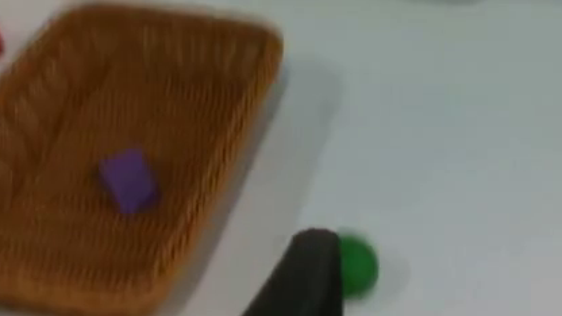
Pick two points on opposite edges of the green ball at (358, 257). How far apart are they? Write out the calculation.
Physical size: about 4.0 cm
Edge pixels: (356, 234), (363, 297)
Size in pixels = sqrt((363 - 356)^2 + (297 - 234)^2) = 63 px
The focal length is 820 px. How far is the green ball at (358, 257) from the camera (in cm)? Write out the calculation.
Distance from the camera = focal length * physical size / size in pixels = 820 * 4.0 / 63 = 52.1 cm
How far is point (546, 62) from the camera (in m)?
0.77
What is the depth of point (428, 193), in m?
0.62
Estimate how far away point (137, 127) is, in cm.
65.7
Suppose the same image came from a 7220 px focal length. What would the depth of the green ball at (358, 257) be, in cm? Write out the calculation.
Distance from the camera = focal length * physical size / size in pixels = 7220 * 4.0 / 63 = 458.4 cm
